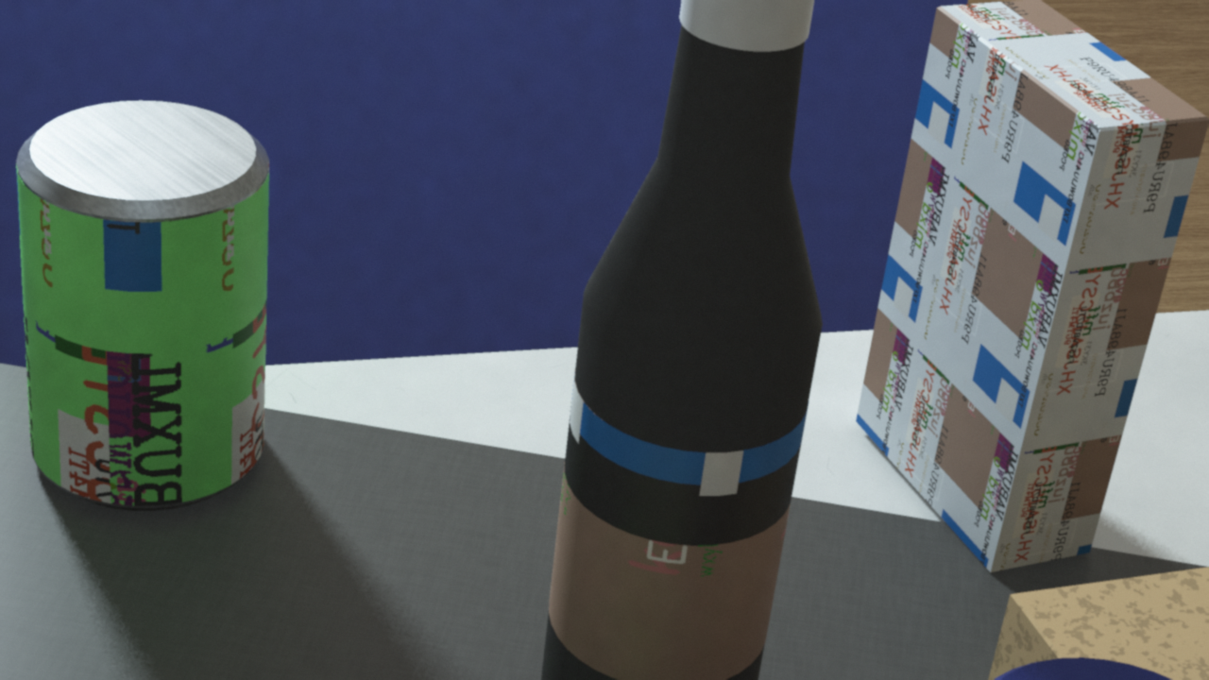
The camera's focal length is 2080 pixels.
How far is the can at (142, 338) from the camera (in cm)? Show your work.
Actual size ≈ 12.7 cm
Endpoints: (142, 101), (142, 510)
Size in the image = 510 - 101 = 409 px
Distance = focal length * actual size / size in the image = 2080 * 12.7 / 409 = 64.6 cm
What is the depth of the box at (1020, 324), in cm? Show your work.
Actual size ≈ 17.1 cm
Endpoints: (974, 555), (1080, 27)
Size in the image = sqrt((1080 - 974)^2 + (555 - 27)^2) = 539 px
Distance = focal length * actual size / size in the image = 2080 * 17.1 / 539 = 66.0 cm
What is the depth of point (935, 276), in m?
0.675
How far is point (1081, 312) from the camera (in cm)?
62.1
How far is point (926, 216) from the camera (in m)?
0.676
